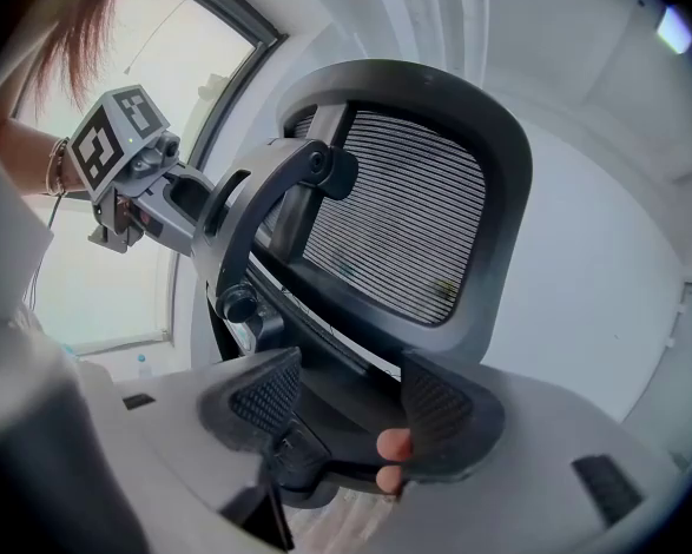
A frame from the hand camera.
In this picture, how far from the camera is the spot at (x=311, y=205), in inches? 4.4in.
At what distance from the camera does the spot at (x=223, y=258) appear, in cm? 8.5cm.
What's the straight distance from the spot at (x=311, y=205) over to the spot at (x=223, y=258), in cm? 6.3cm.
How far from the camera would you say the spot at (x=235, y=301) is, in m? 0.093m.
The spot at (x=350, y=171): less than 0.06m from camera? No.
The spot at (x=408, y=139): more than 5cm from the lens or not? Yes.
